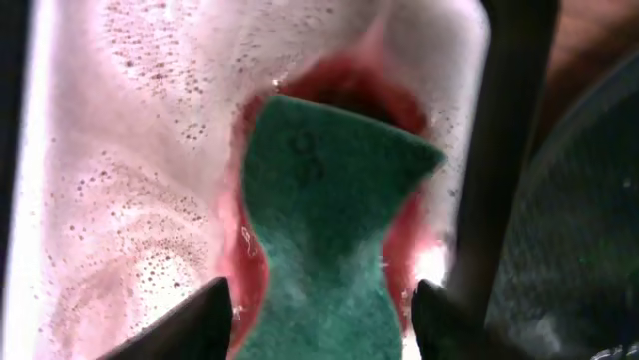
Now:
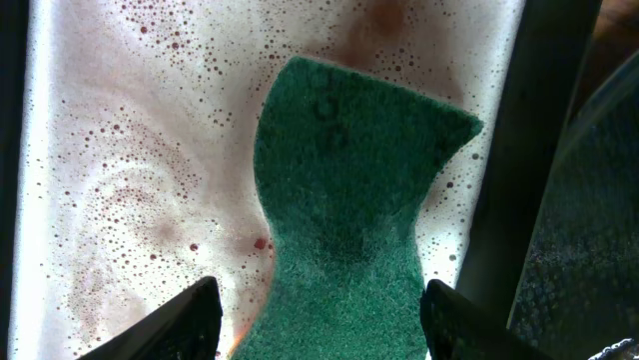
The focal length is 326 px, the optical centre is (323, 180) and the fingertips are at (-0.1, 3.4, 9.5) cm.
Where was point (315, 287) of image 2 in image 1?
[299, 309]
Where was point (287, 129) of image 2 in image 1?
[268, 163]
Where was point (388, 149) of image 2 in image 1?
[363, 180]
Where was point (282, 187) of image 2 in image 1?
[267, 215]
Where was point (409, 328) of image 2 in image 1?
[385, 343]
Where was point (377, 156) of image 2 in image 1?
[352, 187]
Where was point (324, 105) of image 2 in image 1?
[301, 140]
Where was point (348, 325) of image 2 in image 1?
[329, 347]
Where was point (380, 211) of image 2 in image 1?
[356, 237]
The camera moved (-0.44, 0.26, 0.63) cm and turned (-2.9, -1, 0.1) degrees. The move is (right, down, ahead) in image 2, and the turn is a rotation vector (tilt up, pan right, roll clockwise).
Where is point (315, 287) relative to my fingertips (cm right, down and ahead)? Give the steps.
Match in image 1: (299, 309)
Lens distortion: small, but the shift is too small to rely on once the turn is undone
Depth: about 10.9 cm
Right of the camera = (x - centre x) * depth / focal length = (315 - 323) * 10.9 / 326 = -0.3 cm
Down from the camera = (y - centre y) * depth / focal length = (287 - 180) * 10.9 / 326 = 3.6 cm
From the fingertips = (right, down, depth) - fingertips = (-0.3, 3.6, 10.9) - (-0.1, 3.4, 9.5) = (-0.2, 0.2, 1.4) cm
Between the fingers? maybe
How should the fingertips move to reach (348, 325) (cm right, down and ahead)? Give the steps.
Match in image 1: (329, 347)
Lens distortion: small
With the camera's turn undone = (329, 347) rotated by (2.9, 1, -0.1) degrees = (335, 327)
Disparity in x = 335 - 348 = -13 px
Pixels from centre = 335 - 323 = 12 px
Depth = (focal length * move right - pixels from centre * move ahead) / disparity = (326 * (-0.44) - 12 * 0.63) / (-13) = (-143.44 - 7.56) / (-13) = -151 / (-13) = 11.6 cm
Right of the camera = (x - centre x) * depth / focal length = (348 - 323) * 11.6 / 326 = 0.9 cm
Down from the camera = (y - centre y) * depth / focal length = (325 - 180) * 11.6 / 326 = 5.2 cm
From the fingertips = (right, down, depth) - fingertips = (0.9, 5.2, 11.6) - (-0.1, 3.4, 9.5) = (1.0, 1.8, 2.1) cm
Between the fingers? no
